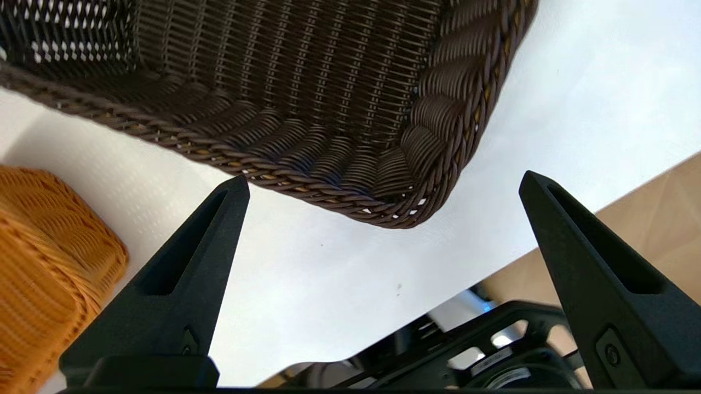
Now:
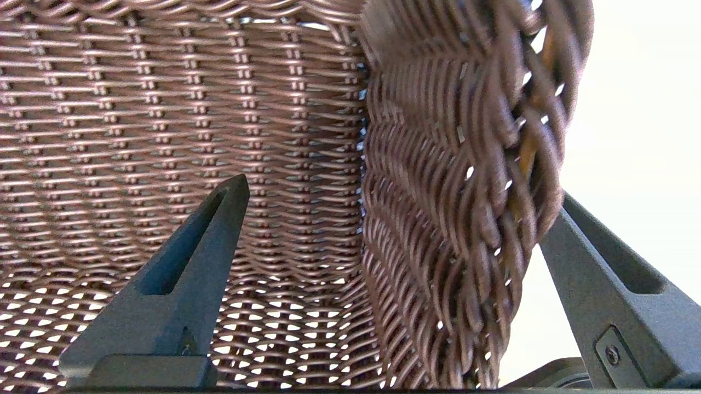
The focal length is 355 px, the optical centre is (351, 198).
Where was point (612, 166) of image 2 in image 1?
[566, 145]
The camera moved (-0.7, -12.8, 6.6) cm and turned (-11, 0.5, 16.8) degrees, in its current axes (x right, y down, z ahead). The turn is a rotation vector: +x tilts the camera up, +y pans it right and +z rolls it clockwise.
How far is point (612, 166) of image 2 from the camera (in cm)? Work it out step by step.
In image 1: (566, 145)
Lens distortion: small
Corrected for the turn = (566, 145) rotated by (11, -0.5, -16.8) degrees = (540, 9)
Shift in y = 9 - 166 = -157 px
Pixels from centre = 9 - 198 = -189 px
Depth = (focal length * move down - pixels from centre * move ahead) / shift = (355 * (-12.8) - (-189) * 6.6) / (-157) = (-4544 - (-1247.4)) / (-157) = -3296.6 / (-157) = 21.0 cm
